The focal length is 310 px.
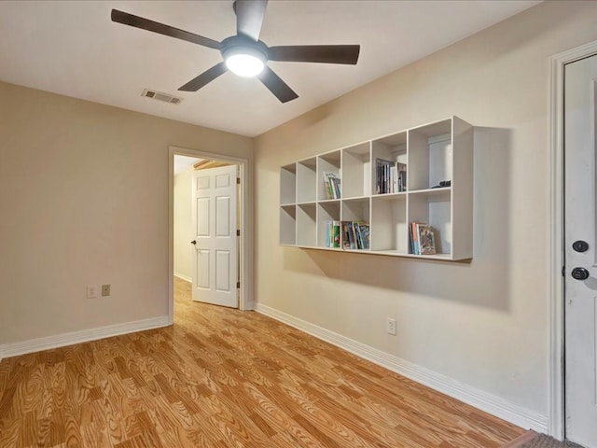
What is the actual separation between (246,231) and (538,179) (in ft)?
10.4

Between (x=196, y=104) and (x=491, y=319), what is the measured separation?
3.11 meters

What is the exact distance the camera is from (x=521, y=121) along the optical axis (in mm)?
1802

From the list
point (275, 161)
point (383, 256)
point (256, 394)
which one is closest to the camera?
point (256, 394)

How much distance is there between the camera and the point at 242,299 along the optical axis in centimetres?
415

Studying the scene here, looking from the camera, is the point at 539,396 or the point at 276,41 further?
the point at 276,41

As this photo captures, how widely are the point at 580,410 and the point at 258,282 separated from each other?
3220mm

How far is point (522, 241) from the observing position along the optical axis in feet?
5.87

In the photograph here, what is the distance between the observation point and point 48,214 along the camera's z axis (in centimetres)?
289

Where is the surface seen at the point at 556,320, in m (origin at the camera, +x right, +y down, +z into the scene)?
(1.36, 0.51, 1.66)

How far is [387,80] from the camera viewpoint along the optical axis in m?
2.54

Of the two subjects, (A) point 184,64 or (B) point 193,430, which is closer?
(B) point 193,430

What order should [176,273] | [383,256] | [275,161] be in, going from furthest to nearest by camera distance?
[176,273] > [275,161] > [383,256]

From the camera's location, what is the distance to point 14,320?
274 centimetres

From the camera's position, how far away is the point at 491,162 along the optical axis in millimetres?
1921

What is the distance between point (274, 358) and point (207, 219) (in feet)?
8.21

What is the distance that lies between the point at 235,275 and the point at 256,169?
1.45 metres

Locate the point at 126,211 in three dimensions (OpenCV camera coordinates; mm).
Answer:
(-1810, -132, 3303)

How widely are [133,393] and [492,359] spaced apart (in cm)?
230

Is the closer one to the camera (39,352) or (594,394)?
(594,394)

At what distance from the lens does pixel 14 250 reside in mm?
2734

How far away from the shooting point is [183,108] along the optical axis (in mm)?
3297

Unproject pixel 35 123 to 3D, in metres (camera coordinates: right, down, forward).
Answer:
(-2.37, -0.90, 2.83)
